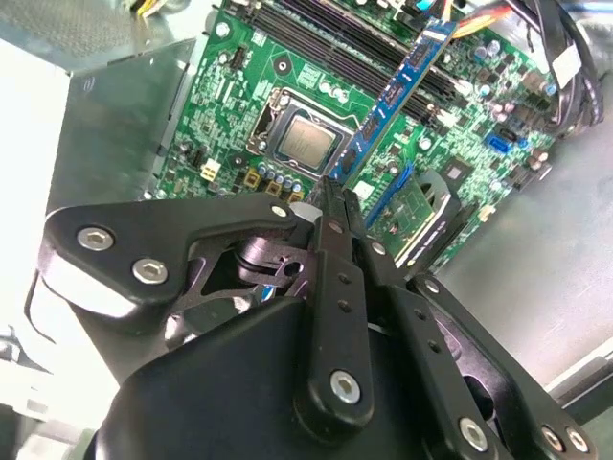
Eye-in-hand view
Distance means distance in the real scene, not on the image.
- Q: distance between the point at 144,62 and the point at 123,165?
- roughly 6.8 cm
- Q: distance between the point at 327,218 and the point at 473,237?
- roughly 22.4 cm
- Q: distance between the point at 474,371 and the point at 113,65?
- roughly 16.6 cm
